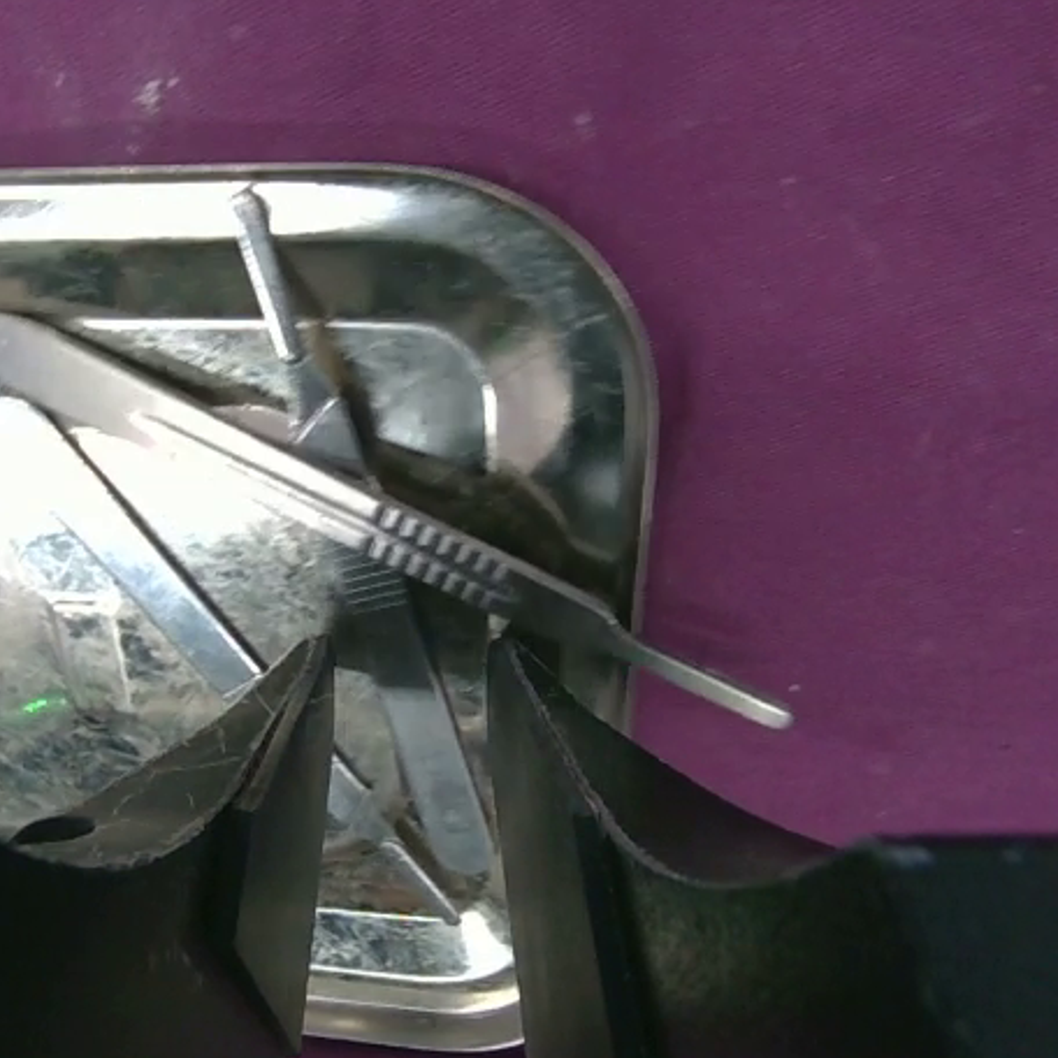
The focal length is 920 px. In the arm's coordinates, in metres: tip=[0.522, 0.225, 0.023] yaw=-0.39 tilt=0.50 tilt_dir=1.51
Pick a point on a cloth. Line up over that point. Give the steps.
Cloth: at (859, 193)
Going straight down, the gripper lands at: (412, 650)
Offset right in the picture: about 0.057 m
Offset up in the picture: about 0.071 m
Picture right, in the arm's axes = (cos(yaw), sin(yaw)) = (cos(-0.39), sin(-0.39)) = (0.925, -0.380)
Picture up, in the arm's axes = (-sin(yaw), cos(yaw)) = (0.380, 0.925)
Move = offset right * picture right + offset up * picture up = 0.057 * (0.925, -0.380) + 0.071 * (0.380, 0.925) = (0.080, 0.044) m
Goal = tip + move = (0.522, 0.225) + (0.080, 0.044) = (0.602, 0.269) m
Distance to move = sqrt(0.080^2 + 0.044^2) = 0.091 m
Lined up to begin with (within 0.02 m)? 0.091 >= 0.02, so no
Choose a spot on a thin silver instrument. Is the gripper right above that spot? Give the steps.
Thin silver instrument: at (66, 374)
Going straight down, the gripper lands at: (412, 650)
Offset right in the picture: about -0.054 m
Offset up in the picture: about 0.045 m
Picture right, in the arm's axes = (cos(yaw), sin(yaw)) = (cos(-0.39), sin(-0.39)) = (0.925, -0.380)
Picture up, in the arm's axes = (-sin(yaw), cos(yaw)) = (0.380, 0.925)
Move = offset right * picture right + offset up * picture up = -0.054 * (0.925, -0.380) + 0.045 * (0.380, 0.925) = (-0.033, 0.062) m
Goal = tip + move = (0.522, 0.225) + (-0.033, 0.062) = (0.489, 0.287) m
Distance to move = sqrt((-0.033)^2 + 0.062^2) = 0.070 m
Lined up (within 0.02 m)? 0.070 >= 0.02, so no
